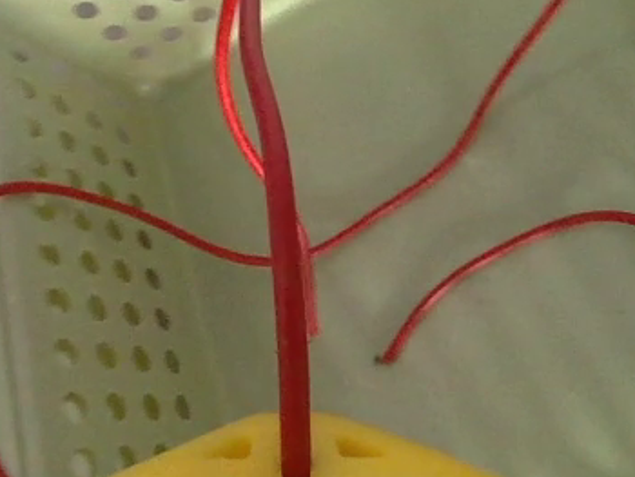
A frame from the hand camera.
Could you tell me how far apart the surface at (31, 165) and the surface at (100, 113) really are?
Approx. 4.9 centimetres.

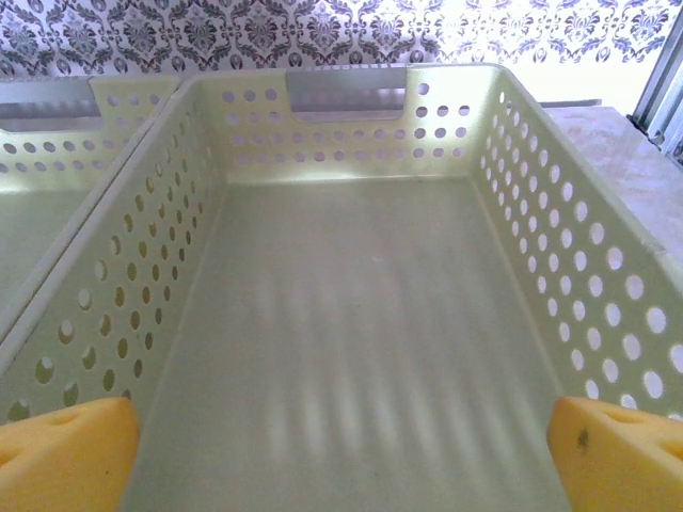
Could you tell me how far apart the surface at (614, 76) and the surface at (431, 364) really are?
Approx. 38.8 centimetres.

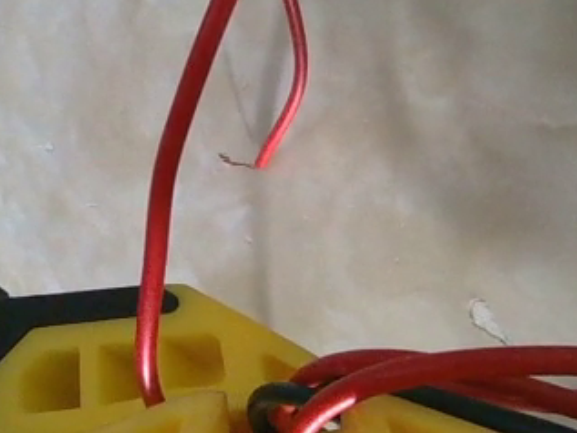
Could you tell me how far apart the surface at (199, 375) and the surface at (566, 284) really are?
Approx. 7.7 centimetres.

